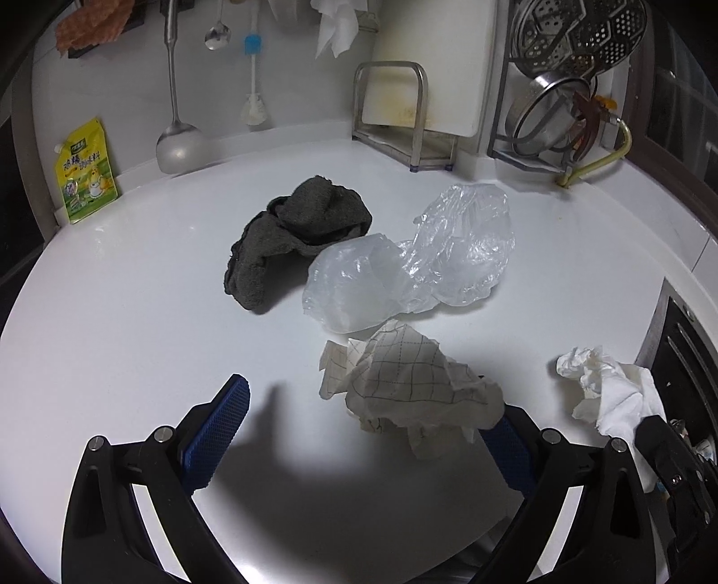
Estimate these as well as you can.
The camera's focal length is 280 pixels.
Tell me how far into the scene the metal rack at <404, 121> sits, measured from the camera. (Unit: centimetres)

35 centimetres.

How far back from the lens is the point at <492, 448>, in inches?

3 inches.

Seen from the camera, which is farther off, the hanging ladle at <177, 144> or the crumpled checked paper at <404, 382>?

The hanging ladle.

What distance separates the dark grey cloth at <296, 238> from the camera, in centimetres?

15 centimetres.

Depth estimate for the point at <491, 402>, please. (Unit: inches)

3 inches.

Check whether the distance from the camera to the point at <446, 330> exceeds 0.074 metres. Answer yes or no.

Yes.

